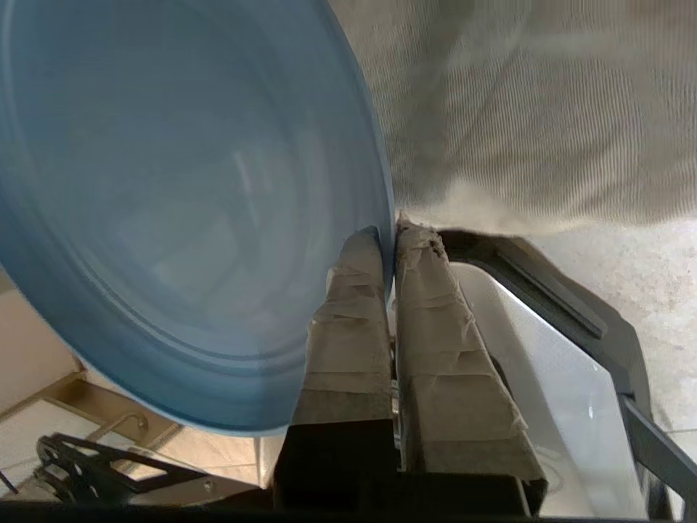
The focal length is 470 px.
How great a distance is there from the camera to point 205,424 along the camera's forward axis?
0.629 feet

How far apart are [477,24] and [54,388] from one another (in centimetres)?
177.0

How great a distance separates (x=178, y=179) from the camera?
185 mm

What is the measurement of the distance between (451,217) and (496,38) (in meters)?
0.059

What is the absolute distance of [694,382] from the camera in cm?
58.6

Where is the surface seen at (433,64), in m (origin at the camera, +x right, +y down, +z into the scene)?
(0.026, -0.061, 0.146)

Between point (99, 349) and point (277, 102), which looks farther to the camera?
point (99, 349)

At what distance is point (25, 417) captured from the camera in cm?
140.9

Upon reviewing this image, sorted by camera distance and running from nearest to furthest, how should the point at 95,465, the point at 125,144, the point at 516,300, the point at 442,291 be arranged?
the point at 442,291 → the point at 125,144 → the point at 516,300 → the point at 95,465

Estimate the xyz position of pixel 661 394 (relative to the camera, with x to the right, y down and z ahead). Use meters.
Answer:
(0.415, 0.177, 0.615)

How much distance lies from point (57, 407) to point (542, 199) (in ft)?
5.517

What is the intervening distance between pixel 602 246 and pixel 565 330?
0.241 meters

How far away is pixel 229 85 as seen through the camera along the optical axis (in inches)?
5.95

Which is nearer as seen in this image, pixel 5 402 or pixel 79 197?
pixel 79 197

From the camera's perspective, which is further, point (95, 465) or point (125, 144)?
point (95, 465)

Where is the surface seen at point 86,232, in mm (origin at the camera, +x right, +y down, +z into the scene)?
(-115, -13, 206)

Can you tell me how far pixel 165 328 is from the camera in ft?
0.695

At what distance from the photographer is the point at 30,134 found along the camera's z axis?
0.615ft

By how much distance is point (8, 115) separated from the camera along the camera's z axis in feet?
0.599

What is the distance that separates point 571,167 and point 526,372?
12.81 inches

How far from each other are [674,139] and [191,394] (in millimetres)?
191

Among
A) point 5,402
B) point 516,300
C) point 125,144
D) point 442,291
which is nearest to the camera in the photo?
point 442,291

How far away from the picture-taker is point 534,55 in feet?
0.411
